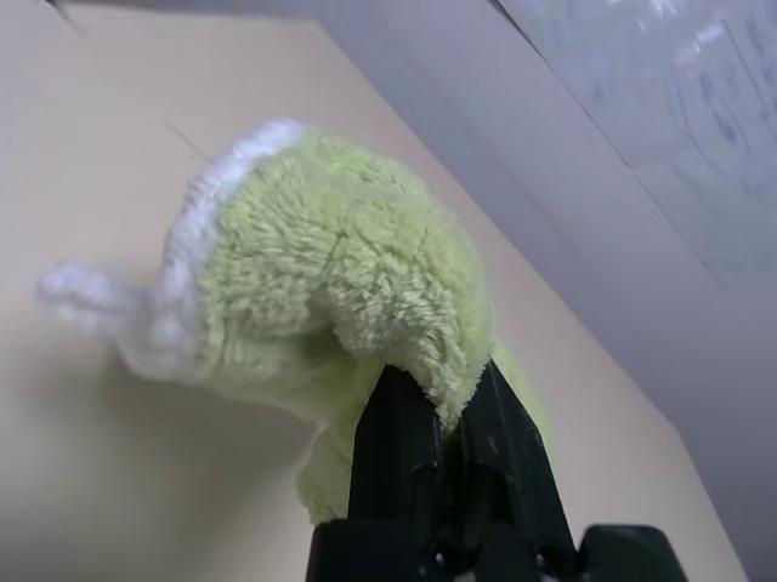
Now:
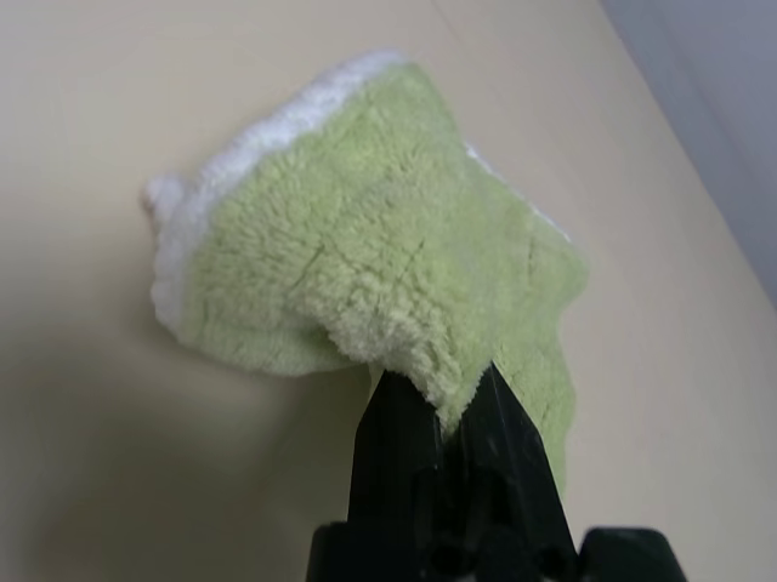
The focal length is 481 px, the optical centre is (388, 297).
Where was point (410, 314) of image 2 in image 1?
moved
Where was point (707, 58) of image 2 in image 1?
[529, 175]
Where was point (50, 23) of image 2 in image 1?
out of view
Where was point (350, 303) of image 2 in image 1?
moved
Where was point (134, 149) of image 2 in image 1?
out of view
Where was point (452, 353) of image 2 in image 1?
moved
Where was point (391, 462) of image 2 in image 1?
on the gripper
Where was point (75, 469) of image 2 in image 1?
out of view
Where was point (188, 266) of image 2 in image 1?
moved
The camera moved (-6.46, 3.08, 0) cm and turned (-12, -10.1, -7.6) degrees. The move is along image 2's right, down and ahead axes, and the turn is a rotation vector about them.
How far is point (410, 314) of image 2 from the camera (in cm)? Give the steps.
Same point in image 1: it moved, so can't triangulate
Depth ≈ 9.1 cm
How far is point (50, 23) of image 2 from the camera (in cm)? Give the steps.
Same point in image 1: out of view, so can't triangulate
Depth ≈ 15.3 cm
